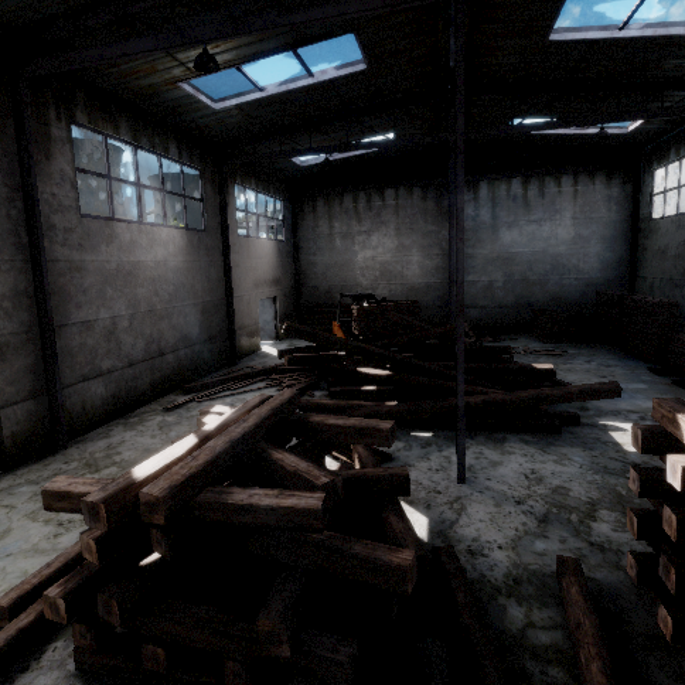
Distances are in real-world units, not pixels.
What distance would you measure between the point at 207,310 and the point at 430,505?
35.5 feet

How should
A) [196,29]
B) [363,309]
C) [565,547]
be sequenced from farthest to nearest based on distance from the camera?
[363,309], [196,29], [565,547]

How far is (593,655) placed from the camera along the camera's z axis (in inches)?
154

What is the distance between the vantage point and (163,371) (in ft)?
41.9

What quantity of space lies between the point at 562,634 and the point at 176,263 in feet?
40.8

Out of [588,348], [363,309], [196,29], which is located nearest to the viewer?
[196,29]

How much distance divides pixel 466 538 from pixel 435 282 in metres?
17.9

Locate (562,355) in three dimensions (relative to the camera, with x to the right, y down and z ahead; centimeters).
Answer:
(778, 43, 1651)

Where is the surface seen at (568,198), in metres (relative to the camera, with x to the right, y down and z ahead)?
(10.21, -6.59, 20.83)

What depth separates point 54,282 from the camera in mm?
9050

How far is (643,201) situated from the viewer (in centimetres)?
1977

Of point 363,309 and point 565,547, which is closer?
point 565,547

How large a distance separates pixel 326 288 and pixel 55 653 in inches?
811

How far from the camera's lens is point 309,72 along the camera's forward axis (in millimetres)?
11329

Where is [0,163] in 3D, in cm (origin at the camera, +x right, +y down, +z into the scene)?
(-622, -327, 784)

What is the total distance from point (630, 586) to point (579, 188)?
780 inches

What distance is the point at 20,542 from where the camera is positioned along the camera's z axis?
601 cm

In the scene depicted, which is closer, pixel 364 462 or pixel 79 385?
pixel 364 462

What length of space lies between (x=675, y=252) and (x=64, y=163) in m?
19.8

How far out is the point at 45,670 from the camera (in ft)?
13.4

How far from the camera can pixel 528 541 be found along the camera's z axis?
5865mm

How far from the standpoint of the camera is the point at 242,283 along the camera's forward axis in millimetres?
17807

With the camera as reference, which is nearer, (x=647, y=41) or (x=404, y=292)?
(x=647, y=41)
